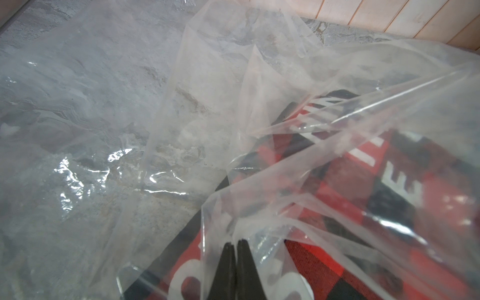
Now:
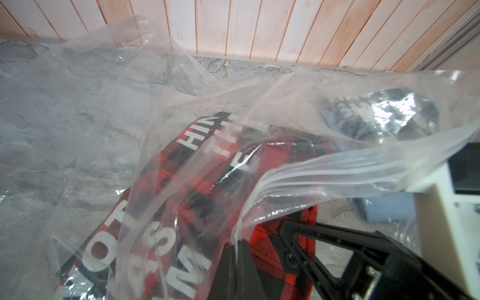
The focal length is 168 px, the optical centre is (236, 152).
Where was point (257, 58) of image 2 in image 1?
[359, 26]
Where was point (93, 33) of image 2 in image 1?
out of view
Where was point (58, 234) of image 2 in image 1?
[106, 218]
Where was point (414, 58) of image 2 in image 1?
out of view
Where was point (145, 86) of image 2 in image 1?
[218, 43]
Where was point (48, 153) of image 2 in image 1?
[103, 110]
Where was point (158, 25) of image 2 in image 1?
out of view
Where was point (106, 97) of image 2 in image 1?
[172, 50]
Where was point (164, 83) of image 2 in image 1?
[241, 42]
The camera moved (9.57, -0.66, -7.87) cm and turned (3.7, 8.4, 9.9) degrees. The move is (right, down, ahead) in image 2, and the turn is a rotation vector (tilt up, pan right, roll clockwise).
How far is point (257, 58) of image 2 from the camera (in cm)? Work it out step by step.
In image 1: (359, 26)
Lens distortion: small, but non-square pixels can throw off triangulation
Depth ≈ 47.1 cm
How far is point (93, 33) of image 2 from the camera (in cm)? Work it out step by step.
In image 1: out of view, so can't triangulate
Depth ≈ 39.3 cm
